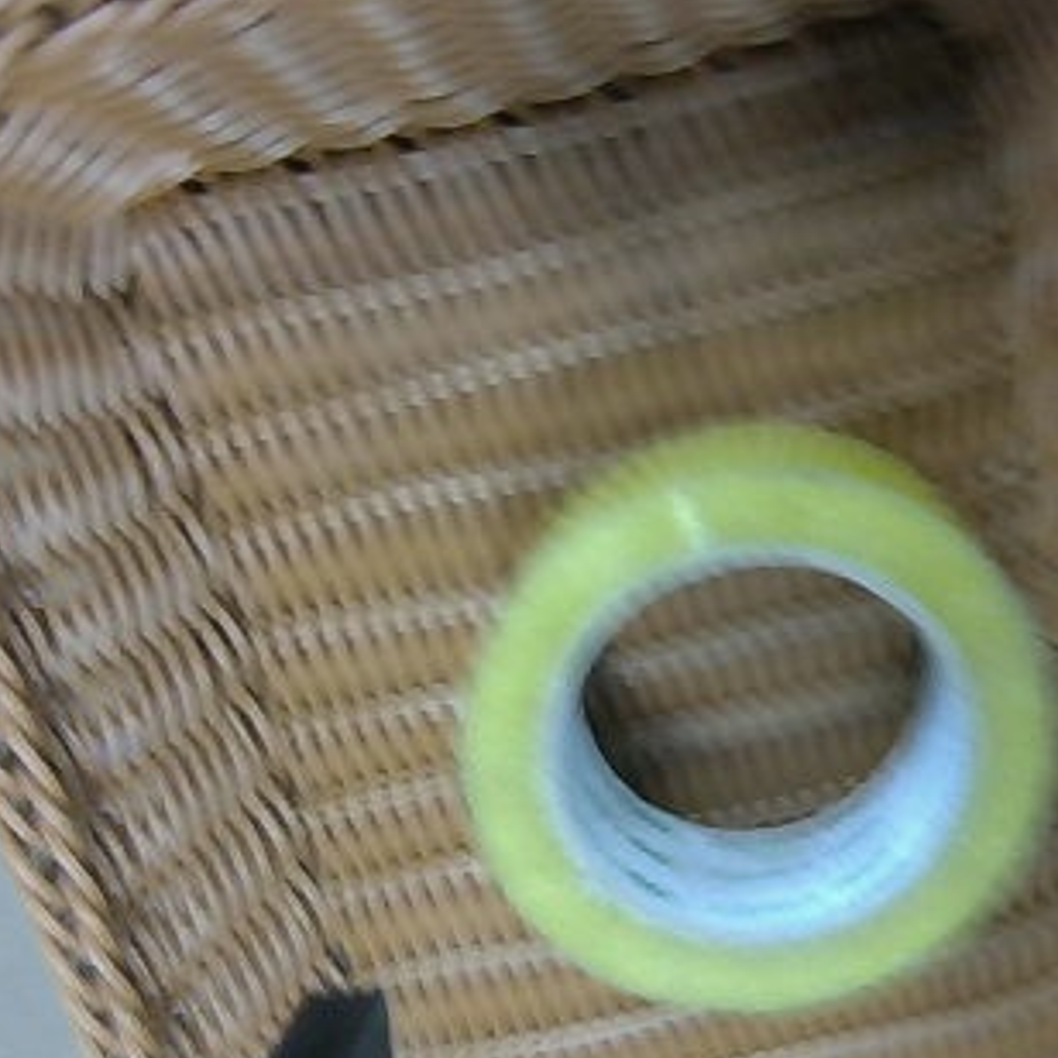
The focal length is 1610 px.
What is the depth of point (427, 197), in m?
0.309
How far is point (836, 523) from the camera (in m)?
0.284
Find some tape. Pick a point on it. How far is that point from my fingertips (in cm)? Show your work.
Where the fingertips would meet: pixel (872, 1043), depth ≈ 15.9 cm
Tape: pixel (695, 915), depth ≈ 31.7 cm
Forward = object depth - fingertip depth = 31.7 - 15.9 = 15.8 cm
Right of the fingertips ≈ -2.3 cm
Down from the fingertips ≈ 1.3 cm
Distance = sqrt(forward^2 + right^2 + down^2) = sqrt(15.8^2 + (-2.3)^2 + 1.3^2) = 16.0 cm
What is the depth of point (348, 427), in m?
0.322
